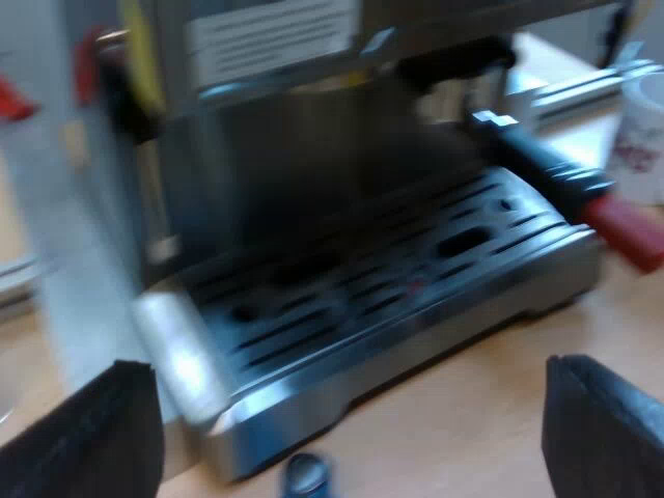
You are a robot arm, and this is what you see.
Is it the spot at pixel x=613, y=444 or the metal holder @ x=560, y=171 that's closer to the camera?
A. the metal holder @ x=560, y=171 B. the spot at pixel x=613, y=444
B
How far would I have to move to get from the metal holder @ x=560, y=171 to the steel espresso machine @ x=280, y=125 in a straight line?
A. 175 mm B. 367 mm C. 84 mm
A
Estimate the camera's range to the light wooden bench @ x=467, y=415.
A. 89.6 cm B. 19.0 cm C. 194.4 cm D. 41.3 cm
D
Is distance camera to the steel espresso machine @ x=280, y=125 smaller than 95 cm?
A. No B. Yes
B
